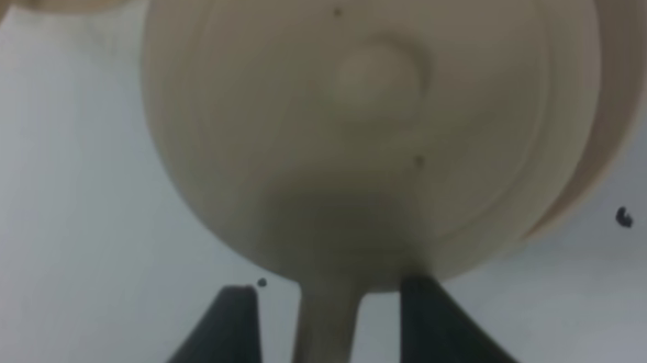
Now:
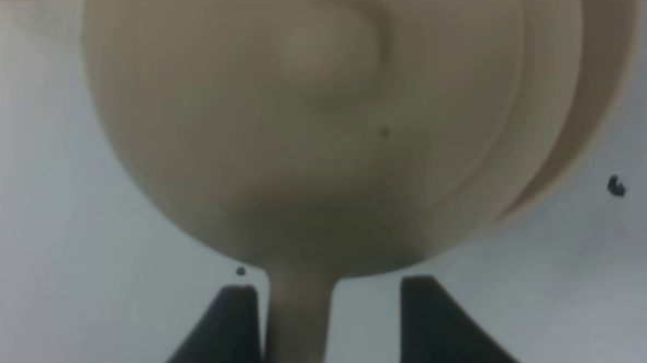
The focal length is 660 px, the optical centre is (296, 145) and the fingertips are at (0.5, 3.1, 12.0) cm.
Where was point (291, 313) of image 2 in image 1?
[320, 324]
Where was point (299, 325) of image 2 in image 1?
[324, 334]
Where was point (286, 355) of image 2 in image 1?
out of view
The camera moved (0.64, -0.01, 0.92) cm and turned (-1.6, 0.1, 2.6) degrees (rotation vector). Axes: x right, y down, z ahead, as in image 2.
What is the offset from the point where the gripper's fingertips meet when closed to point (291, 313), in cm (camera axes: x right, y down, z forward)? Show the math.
In image 1: (320, 324)
Lens distortion: small
With the camera's turn undone = (320, 324) rotated by (1.6, -0.1, -2.6) degrees = (326, 303)
Disparity in x = 326 - 291 = 35 px
Pixels from centre = 326 - 296 = 30 px
Depth = (focal length * move right - pixels from centre * move ahead) / disparity = (660 * 0.64 - 30 * 0.92) / 35 = (422.4 - 27.6) / 35 = 394.8 / 35 = 11.3 cm
Right of the camera = (x - centre x) * depth / focal length = (291 - 296) * 11.3 / 660 = -0.1 cm
Down from the camera = (y - centre y) * depth / focal length = (313 - 145) * 11.3 / 660 = 2.9 cm
Offset = (right, down, depth) - fingertips = (-0.1, 2.9, 11.3) - (0.5, 3.1, 12.0) = (-0.6, -0.2, -0.7) cm
Is that point where the fingertips would close? yes
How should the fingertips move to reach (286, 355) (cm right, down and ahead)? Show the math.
In image 1: out of view, so can't triangulate
Depth by eye ≈ 10.8 cm
Right of the camera = (x - centre x) * depth / focal length = (286 - 296) * 10.8 / 660 = -0.2 cm
Down from the camera = (y - centre y) * depth / focal length = (355 - 145) * 10.8 / 660 = 3.4 cm
Offset = (right, down, depth) - fingertips = (-0.2, 3.4, 10.8) - (0.5, 3.1, 12.0) = (-0.7, 0.3, -1.2) cm
Is that point where the fingertips would close? yes
